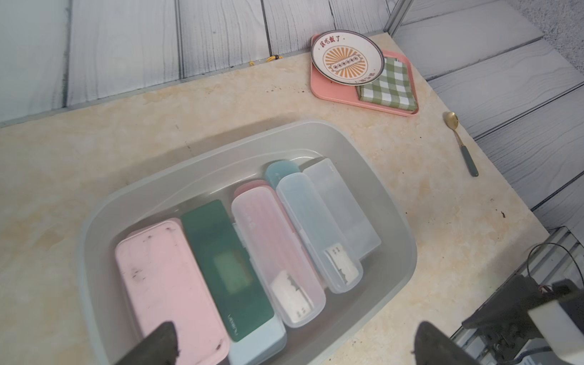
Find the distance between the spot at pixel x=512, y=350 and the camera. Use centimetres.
Looks like 43.7 centimetres.
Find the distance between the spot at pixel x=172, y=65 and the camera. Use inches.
19.7 inches from the camera.
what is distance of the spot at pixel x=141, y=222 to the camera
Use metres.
Its depth is about 0.382 metres.
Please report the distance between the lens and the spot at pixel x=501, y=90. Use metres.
That's 0.656 metres.
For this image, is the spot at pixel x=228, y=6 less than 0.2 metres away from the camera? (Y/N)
N
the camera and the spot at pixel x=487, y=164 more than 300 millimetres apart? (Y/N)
Y
